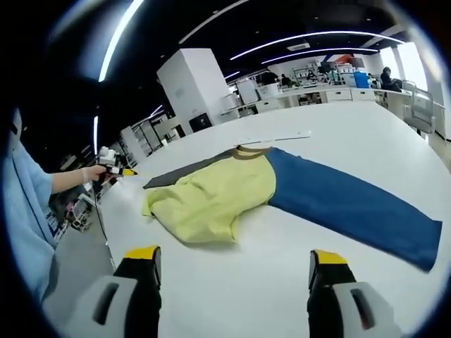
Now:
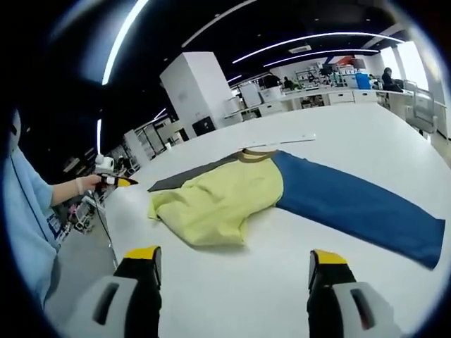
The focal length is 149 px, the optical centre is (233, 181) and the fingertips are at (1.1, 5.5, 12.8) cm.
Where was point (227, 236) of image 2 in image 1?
[218, 233]
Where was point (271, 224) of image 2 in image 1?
[263, 222]
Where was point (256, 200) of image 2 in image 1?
[248, 197]
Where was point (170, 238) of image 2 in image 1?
[164, 236]
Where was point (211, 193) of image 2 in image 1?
[205, 190]
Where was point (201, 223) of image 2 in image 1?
[193, 220]
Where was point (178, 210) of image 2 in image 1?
[172, 207]
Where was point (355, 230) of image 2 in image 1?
[348, 230]
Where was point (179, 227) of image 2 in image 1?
[171, 224]
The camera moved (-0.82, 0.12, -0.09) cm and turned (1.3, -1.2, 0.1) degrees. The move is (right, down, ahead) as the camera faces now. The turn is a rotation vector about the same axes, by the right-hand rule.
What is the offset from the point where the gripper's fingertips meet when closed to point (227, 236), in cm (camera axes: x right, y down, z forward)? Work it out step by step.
In image 1: (218, 233)
Lens distortion: small
Without the rotation = (218, 233) rotated by (-1.3, 1.2, -0.1) degrees = (221, 237)
Parallax in x = 221 − 227 = -6 px, too small to triangulate
Estimated depth ≈ 19.2 cm
Right of the camera ≈ -0.8 cm
Down from the camera ≈ 7.5 cm
From the fingertips = (right, down, depth) − fingertips = (-0.8, 7.5, 19.2) − (1.1, 5.5, 12.8) = (-1.9, 2.0, 6.4) cm
Between the fingers? no
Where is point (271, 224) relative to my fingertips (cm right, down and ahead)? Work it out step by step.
In image 1: (263, 222)
Lens distortion: small
Without the rotation = (263, 222) rotated by (-1.3, 1.2, -0.1) degrees = (267, 226)
Parallax in x = 267 − 271 = -4 px, too small to triangulate
Estimated depth ≈ 21.5 cm
Right of the camera ≈ 5.9 cm
Down from the camera ≈ 6.6 cm
From the fingertips = (right, down, depth) − fingertips = (5.9, 6.6, 21.5) − (1.1, 5.5, 12.8) = (4.8, 1.1, 8.7) cm
Between the fingers? no
